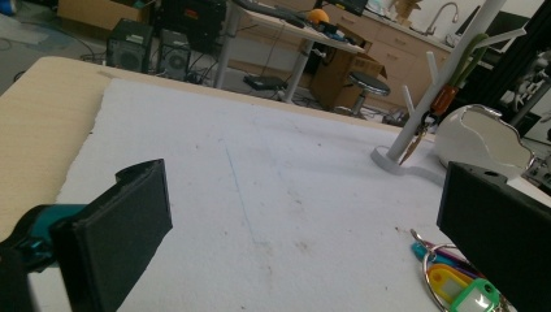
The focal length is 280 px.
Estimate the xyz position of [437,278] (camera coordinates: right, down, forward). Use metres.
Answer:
(0.142, 0.108, 0.247)

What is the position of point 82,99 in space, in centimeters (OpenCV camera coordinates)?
(-23.1, -6.8, 33.4)

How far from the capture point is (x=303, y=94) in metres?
2.623

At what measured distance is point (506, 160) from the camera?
45.5 centimetres

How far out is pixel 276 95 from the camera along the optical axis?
2.322 metres

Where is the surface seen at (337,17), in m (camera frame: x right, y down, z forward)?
(0.532, -1.199, 2.433)

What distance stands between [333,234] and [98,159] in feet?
0.717

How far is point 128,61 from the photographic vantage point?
1.366 m

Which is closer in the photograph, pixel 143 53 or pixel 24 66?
pixel 143 53

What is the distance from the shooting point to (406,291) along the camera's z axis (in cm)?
23.6

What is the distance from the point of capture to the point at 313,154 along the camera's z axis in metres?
0.379

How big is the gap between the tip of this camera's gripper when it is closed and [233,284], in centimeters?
11.7

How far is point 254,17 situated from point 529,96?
2793 mm

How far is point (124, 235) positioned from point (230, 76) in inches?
95.46

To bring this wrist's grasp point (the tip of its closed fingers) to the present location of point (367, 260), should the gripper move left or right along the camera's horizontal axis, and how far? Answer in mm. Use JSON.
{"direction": "right", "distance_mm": 72}

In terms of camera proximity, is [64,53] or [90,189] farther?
[64,53]

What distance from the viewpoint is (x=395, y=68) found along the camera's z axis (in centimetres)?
277.5

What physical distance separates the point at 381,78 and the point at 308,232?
2692 mm

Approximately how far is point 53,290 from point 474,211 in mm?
197

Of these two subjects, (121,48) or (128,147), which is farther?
(121,48)

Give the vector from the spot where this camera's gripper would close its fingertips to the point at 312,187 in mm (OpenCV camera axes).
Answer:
(31, 28, 200)

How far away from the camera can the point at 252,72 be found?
8.149 feet

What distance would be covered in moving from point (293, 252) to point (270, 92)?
2200 millimetres

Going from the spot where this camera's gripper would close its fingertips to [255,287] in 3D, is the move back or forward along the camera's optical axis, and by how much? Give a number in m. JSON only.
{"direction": "forward", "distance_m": 0.080}

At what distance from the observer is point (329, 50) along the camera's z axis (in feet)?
8.462

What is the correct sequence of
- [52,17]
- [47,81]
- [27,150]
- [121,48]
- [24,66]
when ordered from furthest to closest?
[52,17], [24,66], [121,48], [47,81], [27,150]

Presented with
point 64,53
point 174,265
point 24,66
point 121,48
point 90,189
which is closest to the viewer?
point 174,265
